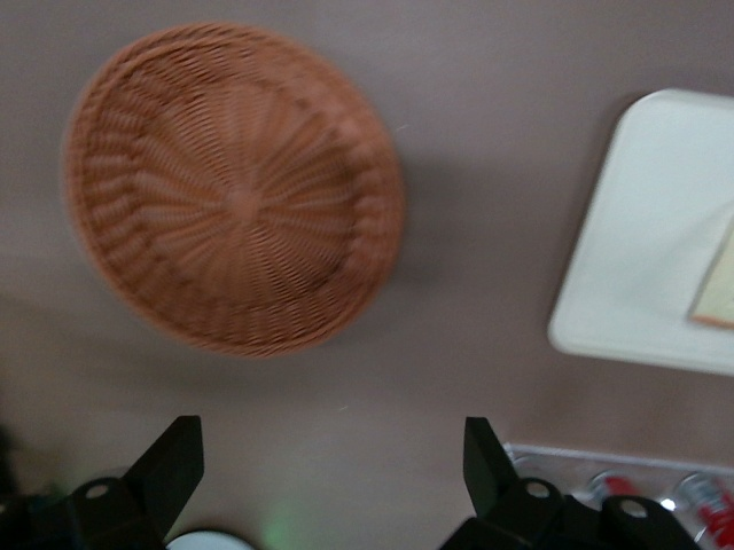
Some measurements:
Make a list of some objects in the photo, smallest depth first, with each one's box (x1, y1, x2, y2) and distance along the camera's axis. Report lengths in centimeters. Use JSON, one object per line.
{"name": "brown wicker basket", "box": [65, 24, 404, 356], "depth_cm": 42.3}
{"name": "white plastic tray", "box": [549, 91, 734, 375], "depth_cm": 42.7}

